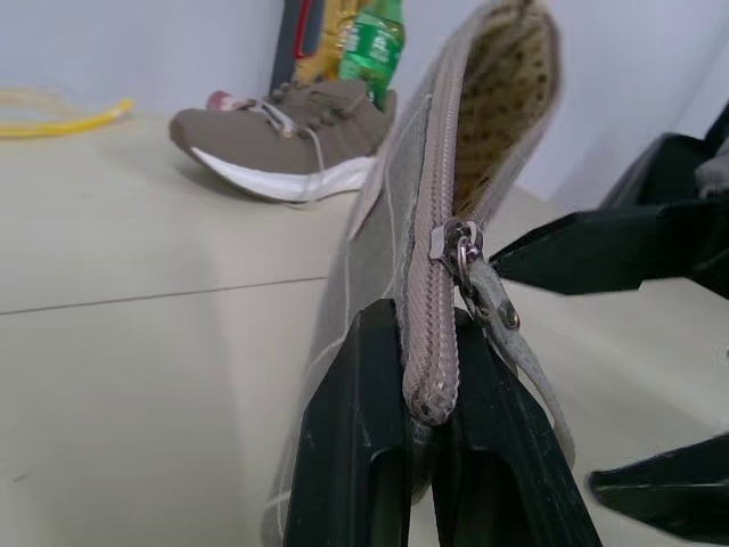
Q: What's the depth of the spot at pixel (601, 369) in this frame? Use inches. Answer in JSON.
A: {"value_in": 12.3}
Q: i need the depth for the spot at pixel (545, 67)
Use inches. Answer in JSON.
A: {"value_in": 4.8}
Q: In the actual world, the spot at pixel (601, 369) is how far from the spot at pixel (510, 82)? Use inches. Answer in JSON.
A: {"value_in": 10.1}
